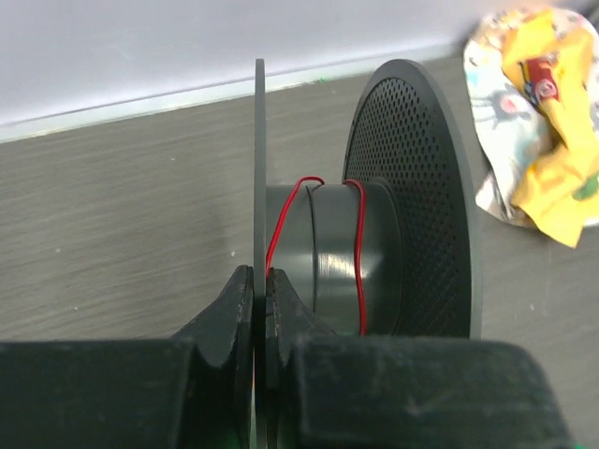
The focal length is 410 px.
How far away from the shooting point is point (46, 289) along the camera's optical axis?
430mm

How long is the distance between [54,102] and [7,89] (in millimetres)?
54

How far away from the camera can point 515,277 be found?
0.532m

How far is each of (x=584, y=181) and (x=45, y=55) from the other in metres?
0.658

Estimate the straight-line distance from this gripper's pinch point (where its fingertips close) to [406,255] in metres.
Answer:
0.066

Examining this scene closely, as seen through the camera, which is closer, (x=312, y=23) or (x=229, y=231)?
(x=229, y=231)

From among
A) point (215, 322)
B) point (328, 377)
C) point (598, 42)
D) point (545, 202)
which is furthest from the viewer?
point (598, 42)

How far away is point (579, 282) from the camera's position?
0.545 meters

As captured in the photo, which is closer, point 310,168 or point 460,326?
point 460,326

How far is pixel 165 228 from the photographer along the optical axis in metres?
0.475

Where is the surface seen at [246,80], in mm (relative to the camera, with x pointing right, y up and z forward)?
(-75, 201, 563)

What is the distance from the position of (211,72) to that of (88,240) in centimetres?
27.3

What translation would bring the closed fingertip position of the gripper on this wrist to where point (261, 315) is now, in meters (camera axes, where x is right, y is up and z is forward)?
(0.006, -0.005, -0.044)

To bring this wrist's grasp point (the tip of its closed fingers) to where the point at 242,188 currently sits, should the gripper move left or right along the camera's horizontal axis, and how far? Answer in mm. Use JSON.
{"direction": "left", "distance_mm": 57}

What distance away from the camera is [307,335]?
84 millimetres

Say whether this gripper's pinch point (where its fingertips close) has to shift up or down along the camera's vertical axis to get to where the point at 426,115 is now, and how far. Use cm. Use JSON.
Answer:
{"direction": "up", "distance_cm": 6.2}

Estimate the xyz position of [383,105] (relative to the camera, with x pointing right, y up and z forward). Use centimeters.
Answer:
(4.1, 5.9, 20.6)

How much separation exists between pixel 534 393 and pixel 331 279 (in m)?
0.147

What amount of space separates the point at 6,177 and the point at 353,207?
472 mm

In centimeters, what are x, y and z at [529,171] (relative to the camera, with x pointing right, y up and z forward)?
(29.4, 6.8, 54.4)

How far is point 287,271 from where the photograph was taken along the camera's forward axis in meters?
0.173

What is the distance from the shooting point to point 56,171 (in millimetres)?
474

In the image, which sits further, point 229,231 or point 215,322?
point 229,231

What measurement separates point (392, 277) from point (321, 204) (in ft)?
0.148

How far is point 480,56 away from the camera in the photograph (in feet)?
2.068

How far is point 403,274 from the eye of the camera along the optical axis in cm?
17.6

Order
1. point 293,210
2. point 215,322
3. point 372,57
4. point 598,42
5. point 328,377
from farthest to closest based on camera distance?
point 598,42
point 372,57
point 293,210
point 215,322
point 328,377
